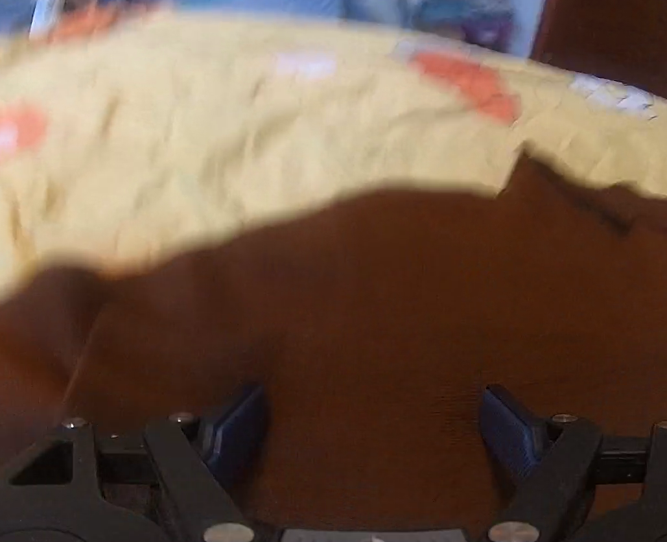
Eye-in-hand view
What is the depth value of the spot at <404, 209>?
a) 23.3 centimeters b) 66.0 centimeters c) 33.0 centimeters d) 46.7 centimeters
a)
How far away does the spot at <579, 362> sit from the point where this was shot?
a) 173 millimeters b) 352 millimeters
a)
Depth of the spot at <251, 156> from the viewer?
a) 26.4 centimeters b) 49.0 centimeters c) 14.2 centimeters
a)
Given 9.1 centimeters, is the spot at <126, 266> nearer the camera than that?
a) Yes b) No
b)
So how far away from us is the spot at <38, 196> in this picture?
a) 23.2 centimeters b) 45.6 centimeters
a)
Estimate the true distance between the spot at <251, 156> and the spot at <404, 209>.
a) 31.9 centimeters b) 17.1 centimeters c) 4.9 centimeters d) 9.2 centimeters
d)
